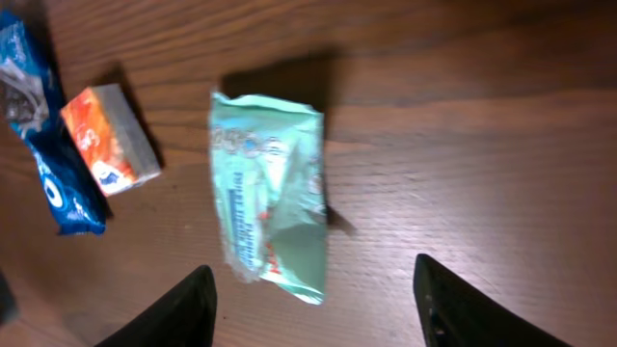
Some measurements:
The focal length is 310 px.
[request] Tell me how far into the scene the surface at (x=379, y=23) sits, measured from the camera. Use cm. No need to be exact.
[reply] 15 cm.
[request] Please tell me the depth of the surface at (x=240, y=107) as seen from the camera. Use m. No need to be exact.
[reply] 0.16 m.
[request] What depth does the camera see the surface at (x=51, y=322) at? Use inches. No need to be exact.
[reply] 18 in.
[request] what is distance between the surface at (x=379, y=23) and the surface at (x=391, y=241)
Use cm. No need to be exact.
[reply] 12 cm.
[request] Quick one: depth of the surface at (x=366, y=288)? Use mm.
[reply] 203 mm.
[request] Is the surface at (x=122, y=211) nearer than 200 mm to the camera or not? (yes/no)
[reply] No.
